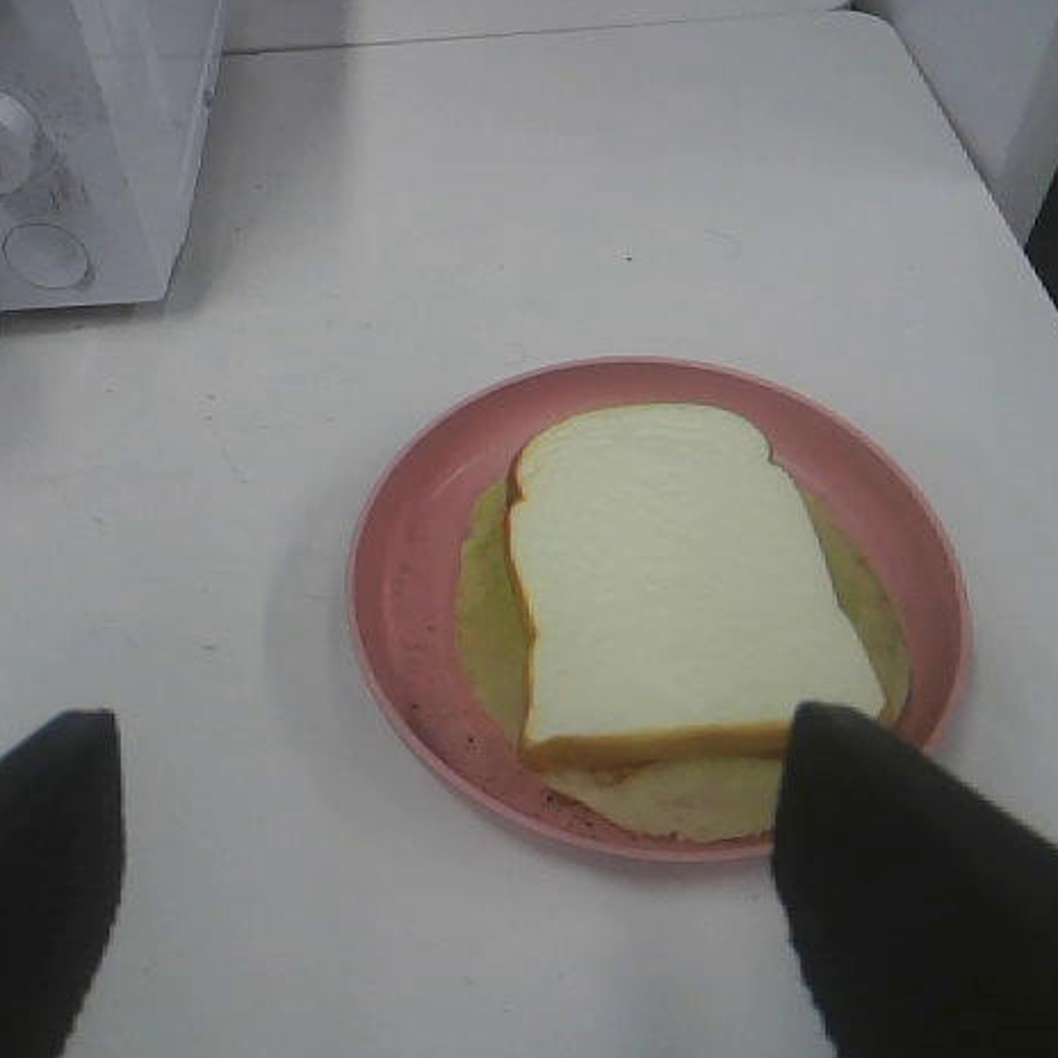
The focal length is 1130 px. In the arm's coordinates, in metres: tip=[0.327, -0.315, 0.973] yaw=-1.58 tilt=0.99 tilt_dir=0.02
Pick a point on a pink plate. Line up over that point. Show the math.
Pink plate: at (416, 516)
Going straight down, the gripper lands: below the picture
Gap right in the picture ≈ -0.017 m
Gap up in the picture ≈ 0.204 m
Picture right, in the arm's axes = (cos(yaw), sin(yaw)) = (cos(-1.58), sin(-1.58)) = (-0.009, -1.000)
Picture up, in the arm's axes = (-sin(yaw), cos(yaw)) = (1.000, -0.009)
Move = gap right * picture right + gap up * picture up = -0.017 * (-0.009, -1.000) + 0.204 * (1.000, -0.009) = (0.204, 0.015) m
Target = tip + move = (0.327, -0.315) + (0.204, 0.015) = (0.531, -0.300) m
Distance to move = sqrt(0.204^2 + 0.015^2) = 0.205 m
Lined up before moving (within 0.02 m)? 0.205 >= 0.02, so no
